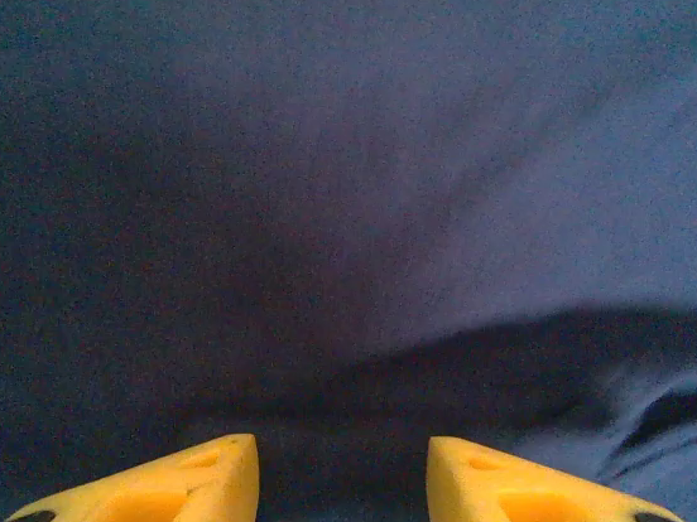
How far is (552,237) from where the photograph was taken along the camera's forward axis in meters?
0.112

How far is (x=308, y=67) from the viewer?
0.101 m

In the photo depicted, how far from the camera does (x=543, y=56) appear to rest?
0.109 meters

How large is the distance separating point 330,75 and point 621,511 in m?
0.089

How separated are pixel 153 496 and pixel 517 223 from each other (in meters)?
0.088

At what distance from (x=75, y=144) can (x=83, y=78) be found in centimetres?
1.2

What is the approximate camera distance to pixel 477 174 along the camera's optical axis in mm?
109

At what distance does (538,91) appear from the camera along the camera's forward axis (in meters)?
0.110

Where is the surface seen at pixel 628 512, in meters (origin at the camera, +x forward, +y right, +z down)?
(0.063, 0.036, 0.032)

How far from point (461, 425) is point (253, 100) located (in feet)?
0.295

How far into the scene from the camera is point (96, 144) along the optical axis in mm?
96

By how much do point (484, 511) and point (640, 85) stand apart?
10.0 centimetres

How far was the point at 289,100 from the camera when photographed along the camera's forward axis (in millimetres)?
101

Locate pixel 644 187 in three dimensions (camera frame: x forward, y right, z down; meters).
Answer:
(0.116, 0.068, -0.017)

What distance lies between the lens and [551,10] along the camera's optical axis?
0.109 meters

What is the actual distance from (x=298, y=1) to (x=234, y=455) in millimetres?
85

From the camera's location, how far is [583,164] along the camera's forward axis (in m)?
0.113

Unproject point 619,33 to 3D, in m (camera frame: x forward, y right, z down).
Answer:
(0.112, 0.059, -0.050)
